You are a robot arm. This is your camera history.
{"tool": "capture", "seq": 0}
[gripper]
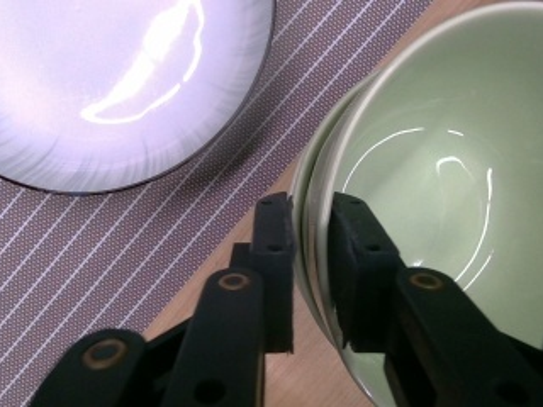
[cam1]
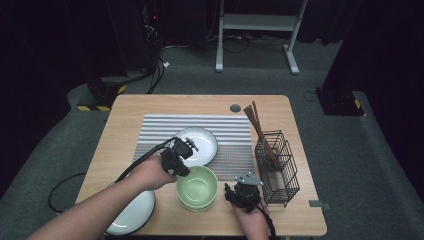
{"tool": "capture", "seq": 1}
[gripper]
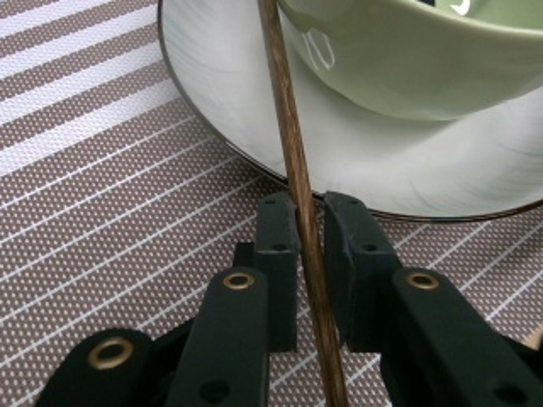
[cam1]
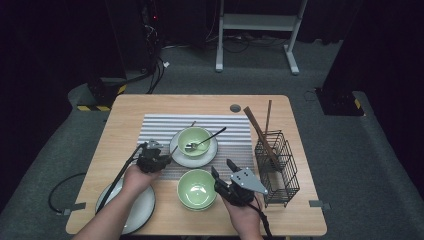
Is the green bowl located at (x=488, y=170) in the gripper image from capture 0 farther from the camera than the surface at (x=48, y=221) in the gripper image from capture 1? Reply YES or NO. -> YES
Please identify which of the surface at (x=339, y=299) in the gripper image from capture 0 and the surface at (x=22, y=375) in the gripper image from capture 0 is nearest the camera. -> The surface at (x=339, y=299) in the gripper image from capture 0
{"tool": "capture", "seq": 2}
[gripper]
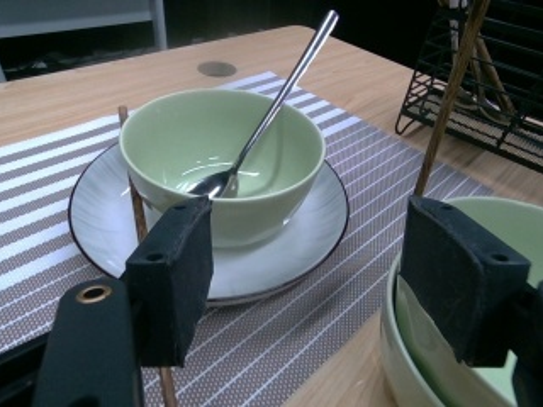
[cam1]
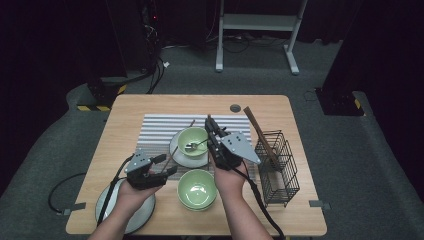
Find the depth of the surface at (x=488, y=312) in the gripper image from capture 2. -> 7.0 cm
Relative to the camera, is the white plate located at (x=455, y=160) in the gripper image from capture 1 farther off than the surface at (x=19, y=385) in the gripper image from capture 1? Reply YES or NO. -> YES
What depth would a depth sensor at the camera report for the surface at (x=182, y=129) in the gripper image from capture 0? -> 19.8 cm
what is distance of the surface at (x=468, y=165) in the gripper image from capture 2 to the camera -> 41.6 cm
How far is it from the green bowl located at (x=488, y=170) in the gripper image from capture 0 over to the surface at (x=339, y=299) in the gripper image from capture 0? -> 13.0 cm
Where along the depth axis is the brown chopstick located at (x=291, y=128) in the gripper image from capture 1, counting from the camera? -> 11.0 cm
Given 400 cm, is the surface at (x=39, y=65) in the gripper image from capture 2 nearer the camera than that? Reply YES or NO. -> YES
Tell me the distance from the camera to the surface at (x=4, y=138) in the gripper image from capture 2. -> 29.9 cm
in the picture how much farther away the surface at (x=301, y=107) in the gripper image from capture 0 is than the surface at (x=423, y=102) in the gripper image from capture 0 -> 5.5 cm
